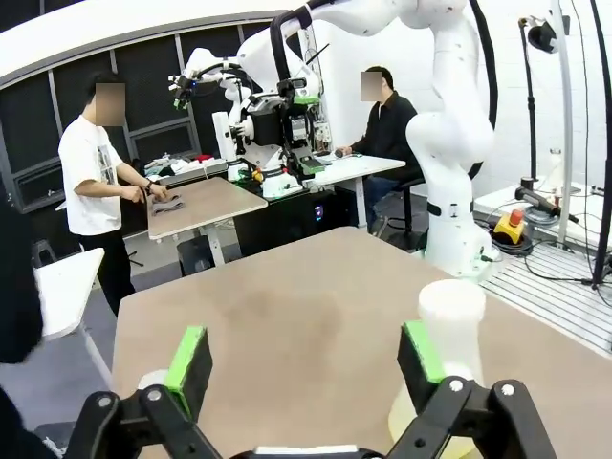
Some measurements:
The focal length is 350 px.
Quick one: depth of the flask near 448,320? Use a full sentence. The range from the camera to the flask near 448,320 is 0.22 metres.
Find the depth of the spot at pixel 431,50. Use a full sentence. In camera coordinates, the spot at pixel 431,50 has a depth of 2.79 metres.
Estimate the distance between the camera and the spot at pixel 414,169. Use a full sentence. The distance from the camera to the spot at pixel 414,169 is 2.27 metres.
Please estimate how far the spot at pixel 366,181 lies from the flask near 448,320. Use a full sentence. The straight-line distance between the spot at pixel 366,181 and the flask near 448,320 is 2.28 metres.
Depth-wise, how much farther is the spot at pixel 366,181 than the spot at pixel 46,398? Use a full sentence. The depth of the spot at pixel 366,181 minus the depth of the spot at pixel 46,398 comes out to 0.90 metres.
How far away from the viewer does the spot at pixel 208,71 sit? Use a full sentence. The distance from the camera to the spot at pixel 208,71 is 1.65 metres.
